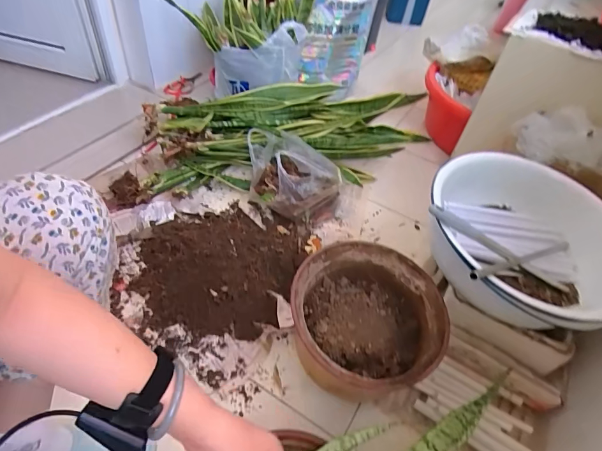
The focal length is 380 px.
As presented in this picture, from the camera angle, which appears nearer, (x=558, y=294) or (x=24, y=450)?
(x=24, y=450)

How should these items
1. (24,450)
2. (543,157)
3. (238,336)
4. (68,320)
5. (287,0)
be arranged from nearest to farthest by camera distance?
(68,320)
(24,450)
(238,336)
(543,157)
(287,0)

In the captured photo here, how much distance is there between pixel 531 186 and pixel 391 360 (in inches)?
17.38

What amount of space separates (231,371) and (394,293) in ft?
1.131

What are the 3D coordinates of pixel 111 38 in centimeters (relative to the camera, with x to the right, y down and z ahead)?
(-58.9, -58.1, 118.1)

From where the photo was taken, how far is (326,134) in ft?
3.704

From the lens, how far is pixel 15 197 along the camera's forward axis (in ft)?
1.239

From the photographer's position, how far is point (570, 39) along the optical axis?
92.2 centimetres

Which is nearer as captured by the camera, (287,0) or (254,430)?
(254,430)

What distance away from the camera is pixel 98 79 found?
129.5 centimetres

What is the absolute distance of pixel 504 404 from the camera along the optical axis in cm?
73.5

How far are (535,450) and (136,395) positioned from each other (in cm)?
70.9

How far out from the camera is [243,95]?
45.89 inches

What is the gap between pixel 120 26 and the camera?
115.6 cm

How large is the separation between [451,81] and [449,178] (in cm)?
72.3

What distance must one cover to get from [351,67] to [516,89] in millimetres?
593

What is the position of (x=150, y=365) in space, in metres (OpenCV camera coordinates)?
(-0.144, 0.134, 0.363)

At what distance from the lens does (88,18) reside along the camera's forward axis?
114.1cm

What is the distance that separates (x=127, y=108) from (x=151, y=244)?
2.266ft

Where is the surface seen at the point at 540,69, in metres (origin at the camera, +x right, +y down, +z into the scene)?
(0.584, -0.383, 0.956)

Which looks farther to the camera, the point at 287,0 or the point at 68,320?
the point at 287,0

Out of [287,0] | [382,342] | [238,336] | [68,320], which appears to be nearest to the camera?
[68,320]

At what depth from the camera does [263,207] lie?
998mm
